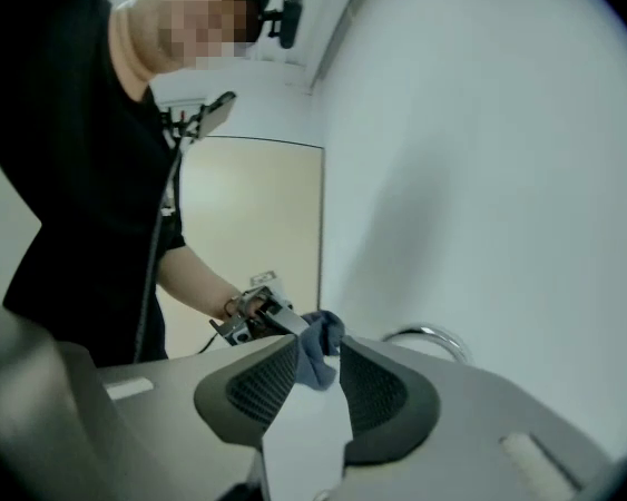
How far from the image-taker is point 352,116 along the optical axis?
2.195ft

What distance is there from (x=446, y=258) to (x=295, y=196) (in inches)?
34.85

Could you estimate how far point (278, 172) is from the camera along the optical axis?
1.01 m

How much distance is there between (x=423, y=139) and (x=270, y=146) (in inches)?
41.01

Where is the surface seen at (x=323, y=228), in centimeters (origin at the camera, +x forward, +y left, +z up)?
(97.9, -5.9, 12.8)

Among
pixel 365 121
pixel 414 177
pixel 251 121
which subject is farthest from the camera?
pixel 251 121

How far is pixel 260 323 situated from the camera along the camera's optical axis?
0.814ft

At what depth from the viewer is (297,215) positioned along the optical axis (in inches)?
38.28

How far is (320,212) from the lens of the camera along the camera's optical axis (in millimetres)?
996

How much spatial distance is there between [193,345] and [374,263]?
970mm

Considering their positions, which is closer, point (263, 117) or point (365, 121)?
point (365, 121)

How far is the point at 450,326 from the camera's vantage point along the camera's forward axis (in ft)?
0.76

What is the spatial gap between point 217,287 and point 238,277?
1.927 feet

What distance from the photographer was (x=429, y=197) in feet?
0.98

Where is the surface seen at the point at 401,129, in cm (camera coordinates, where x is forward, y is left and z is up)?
(36.7, -23.6, 33.1)

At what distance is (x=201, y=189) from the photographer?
2.941 feet

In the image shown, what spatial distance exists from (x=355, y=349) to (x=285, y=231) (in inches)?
35.27

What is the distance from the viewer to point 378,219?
18.74 inches

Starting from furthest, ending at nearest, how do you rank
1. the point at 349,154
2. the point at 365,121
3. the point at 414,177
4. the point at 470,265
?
the point at 349,154
the point at 365,121
the point at 414,177
the point at 470,265

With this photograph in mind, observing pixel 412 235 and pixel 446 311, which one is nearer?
pixel 446 311

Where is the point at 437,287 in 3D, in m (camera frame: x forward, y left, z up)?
(0.272, -0.236, -0.071)

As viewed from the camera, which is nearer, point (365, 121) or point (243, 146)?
point (365, 121)

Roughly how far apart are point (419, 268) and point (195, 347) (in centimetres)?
105.0
